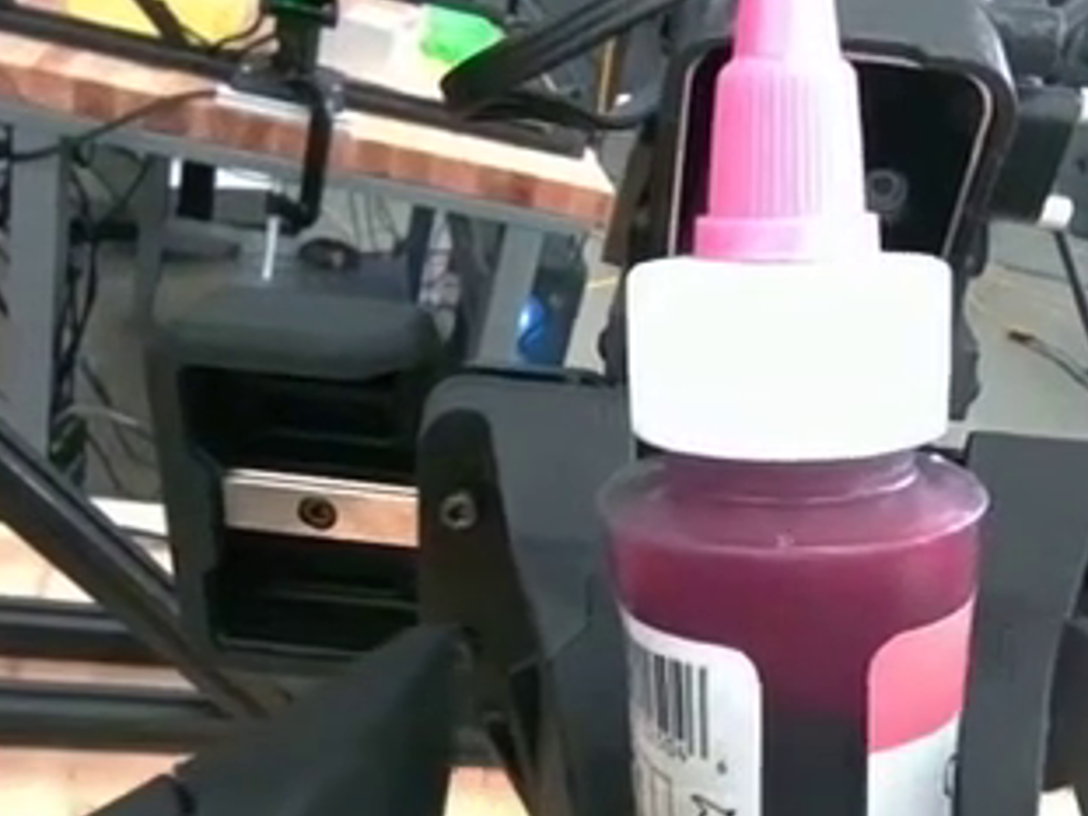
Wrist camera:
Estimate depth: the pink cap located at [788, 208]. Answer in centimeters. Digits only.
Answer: 9.1
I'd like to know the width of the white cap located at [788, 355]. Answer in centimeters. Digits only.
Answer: 1.5
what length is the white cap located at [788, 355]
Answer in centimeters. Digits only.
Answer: 2.6
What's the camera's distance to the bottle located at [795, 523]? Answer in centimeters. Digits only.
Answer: 9.1
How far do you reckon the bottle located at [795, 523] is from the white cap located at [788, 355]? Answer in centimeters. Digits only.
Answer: 1.3
